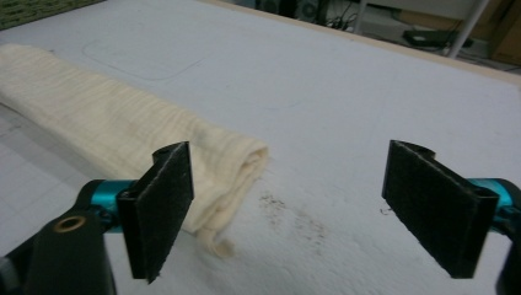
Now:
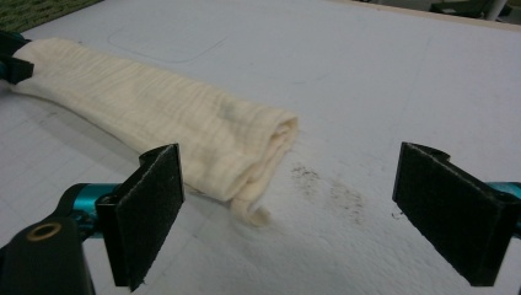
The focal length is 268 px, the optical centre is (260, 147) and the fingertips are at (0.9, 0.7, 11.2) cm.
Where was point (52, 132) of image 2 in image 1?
[14, 147]
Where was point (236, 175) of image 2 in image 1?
[205, 206]
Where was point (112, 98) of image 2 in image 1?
[84, 119]
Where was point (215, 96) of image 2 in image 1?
[189, 121]
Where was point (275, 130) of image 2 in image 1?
[246, 160]
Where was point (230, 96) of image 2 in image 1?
[203, 122]
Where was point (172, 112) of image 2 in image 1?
[145, 136]
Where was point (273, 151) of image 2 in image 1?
[242, 180]
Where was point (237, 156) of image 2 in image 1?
[207, 186]
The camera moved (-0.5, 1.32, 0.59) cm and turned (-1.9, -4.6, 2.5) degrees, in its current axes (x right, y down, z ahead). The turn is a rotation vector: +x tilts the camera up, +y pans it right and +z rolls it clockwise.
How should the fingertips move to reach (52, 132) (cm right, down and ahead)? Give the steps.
Same point in image 1: (14, 147)
Lens distortion: small
Without the rotation = (14, 147) rotated by (1.9, 4.6, -2.5) degrees = (51, 148)
Shift in y = 148 - 132 = 16 px
Pixels from centre = 148 - 147 = 1 px
Depth = (focal length · move down - pixels from centre · move ahead) / shift = (268 · 1.32 - 1 · 0.59) / 16 = (353.76 - 0.59) / 16 = 353.17 / 16 = 22.1 cm
Right of the camera ≈ -17.3 cm
Down from the camera ≈ -1.2 cm
Offset = (right, down, depth) - fingertips = (-17.3, -1.2, 22.1) - (0.9, 0.7, 11.2) = (-18.2, -1.9, 10.9) cm
Is that point where the fingertips would close? no
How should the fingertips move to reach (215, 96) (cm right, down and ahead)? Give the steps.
Same point in image 1: (189, 121)
Lens distortion: small
Without the rotation = (189, 121) rotated by (1.9, 4.6, -2.5) degrees = (210, 115)
Shift in y = 115 - 96 = 19 px
Pixels from centre = 115 - 147 = -32 px
Depth = (focal length · move down - pixels from centre · move ahead) / shift = (268 · 1.32 - (-32) · 0.59) / 19 = (353.76 - (-18.88)) / 19 = 372.64 / 19 = 19.6 cm
Right of the camera = (x - centre x) · depth / focal length = (215 - 260) · 19.6 / 268 = -3.3 cm
Down from the camera = (y - centre y) · depth / focal length = (96 - 147) · 19.6 / 268 = -3.7 cm
Offset = (right, down, depth) - fingertips = (-3.3, -3.7, 19.6) - (0.9, 0.7, 11.2) = (-4.2, -4.4, 8.4) cm
Is that point where the fingertips would close? no
